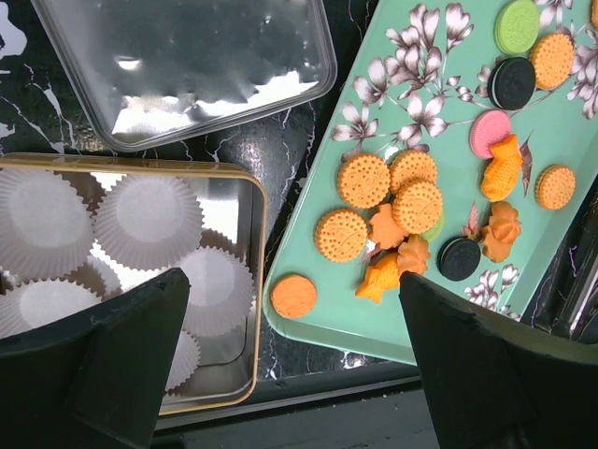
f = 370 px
On a round trip from its current spot to the black cookie @ <511, 83> and back, does the gripper's outbound leg head left in the camera view?

no

Turning the picture 90 degrees anticlockwise into portrait, which half would hold the pink cookie @ <491, 128>, the top or bottom?

top

If the photo were mistakenly rotated 180 degrees and then flipped top-to-bottom, which side of centre would the pink cookie @ <491, 128> be on, left or right?

left

